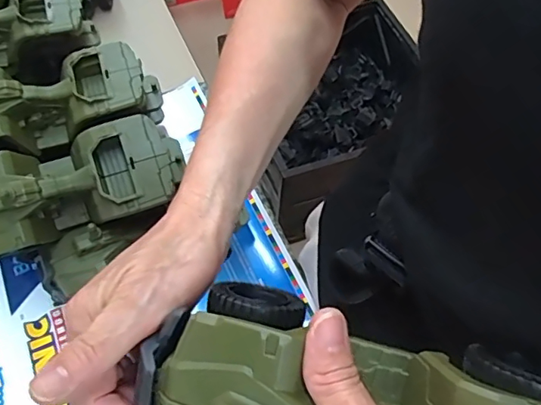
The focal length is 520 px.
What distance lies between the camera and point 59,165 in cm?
44.6

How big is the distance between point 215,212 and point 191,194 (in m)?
0.02

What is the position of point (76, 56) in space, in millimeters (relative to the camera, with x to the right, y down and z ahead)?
(-178, -134, 462)

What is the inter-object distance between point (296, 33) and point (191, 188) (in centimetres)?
12.4

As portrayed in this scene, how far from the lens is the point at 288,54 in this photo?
0.32 m

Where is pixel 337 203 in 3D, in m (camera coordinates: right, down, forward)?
(0.050, 0.001, 0.393)

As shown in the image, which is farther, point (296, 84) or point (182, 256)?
point (296, 84)

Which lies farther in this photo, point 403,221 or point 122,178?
point 122,178

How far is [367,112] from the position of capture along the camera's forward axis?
1.26 m

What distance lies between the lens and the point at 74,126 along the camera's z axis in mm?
447

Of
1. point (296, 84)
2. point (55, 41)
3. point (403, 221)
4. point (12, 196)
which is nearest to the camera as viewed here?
point (403, 221)

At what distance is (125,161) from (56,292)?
12.9cm

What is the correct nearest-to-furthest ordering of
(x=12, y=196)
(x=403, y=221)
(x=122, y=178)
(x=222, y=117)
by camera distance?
1. (x=403, y=221)
2. (x=222, y=117)
3. (x=12, y=196)
4. (x=122, y=178)

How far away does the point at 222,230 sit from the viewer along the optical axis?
0.26 m

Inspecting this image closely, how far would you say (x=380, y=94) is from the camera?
1.28 metres

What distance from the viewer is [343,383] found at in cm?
18.8

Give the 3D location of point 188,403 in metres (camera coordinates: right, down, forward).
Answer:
(-0.033, 0.080, 0.202)

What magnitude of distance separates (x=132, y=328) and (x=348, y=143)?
1.07 meters

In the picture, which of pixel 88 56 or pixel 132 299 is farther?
pixel 88 56

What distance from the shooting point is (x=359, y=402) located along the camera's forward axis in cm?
18.3

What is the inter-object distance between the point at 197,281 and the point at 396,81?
3.872ft

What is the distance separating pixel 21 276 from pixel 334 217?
32.0 centimetres

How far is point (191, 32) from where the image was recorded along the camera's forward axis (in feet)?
5.24
